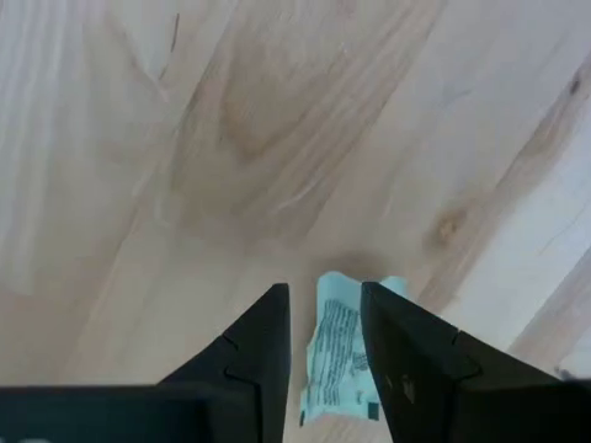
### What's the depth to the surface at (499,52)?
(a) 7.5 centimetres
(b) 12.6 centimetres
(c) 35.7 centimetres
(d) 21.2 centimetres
(b)

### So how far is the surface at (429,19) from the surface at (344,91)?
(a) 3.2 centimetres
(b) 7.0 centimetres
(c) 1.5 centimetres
(a)

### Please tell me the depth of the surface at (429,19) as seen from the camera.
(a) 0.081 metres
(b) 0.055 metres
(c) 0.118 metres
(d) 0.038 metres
(c)

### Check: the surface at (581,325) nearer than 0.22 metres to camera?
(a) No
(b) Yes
(b)

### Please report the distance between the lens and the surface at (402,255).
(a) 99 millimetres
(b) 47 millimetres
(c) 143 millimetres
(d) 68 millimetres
(c)

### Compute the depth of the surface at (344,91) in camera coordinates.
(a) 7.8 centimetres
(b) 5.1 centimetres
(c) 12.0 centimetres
(c)

